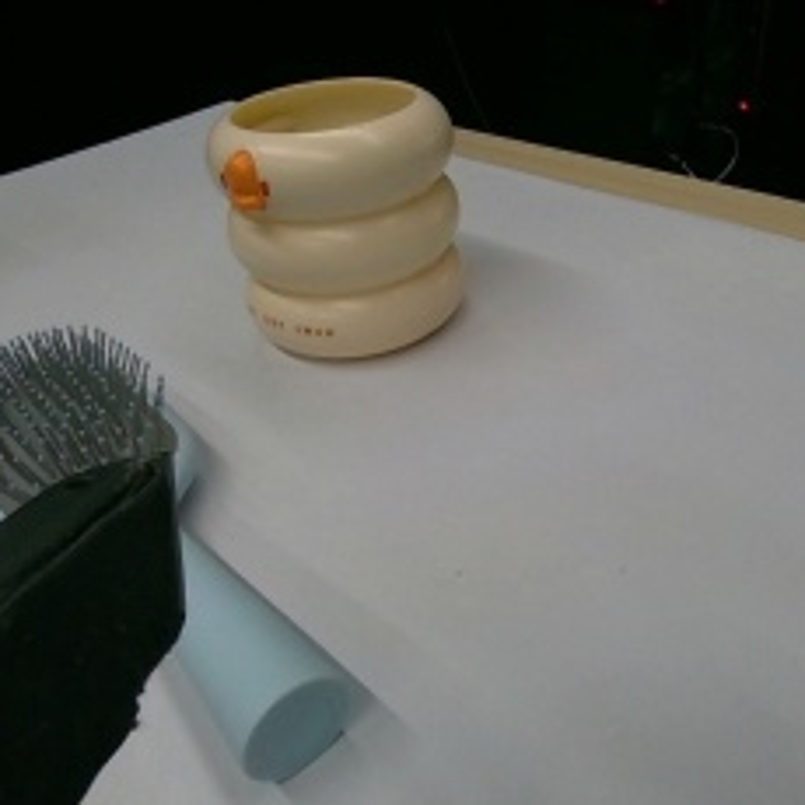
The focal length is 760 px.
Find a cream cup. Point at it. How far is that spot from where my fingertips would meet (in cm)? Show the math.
Where the fingertips would meet: at (535, 464), depth ~ 11.2 cm
Cream cup: at (330, 148), depth ~ 28.4 cm
Ahead = object depth - fingertip depth = 28.4 - 11.2 = 17.2 cm
Right of the fingertips ~ -6.3 cm
Down from the fingertips ~ -10.8 cm
Distance = sqrt(ahead**2 + right**2 + down**2) = sqrt(17.2**2 + (-6.3)**2 + (-10.8)**2) = 21.3 cm
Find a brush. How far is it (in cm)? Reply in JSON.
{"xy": [50, 411], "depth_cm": 28.3}
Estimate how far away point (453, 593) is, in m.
0.234
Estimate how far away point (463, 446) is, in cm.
28.9
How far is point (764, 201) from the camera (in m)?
0.490
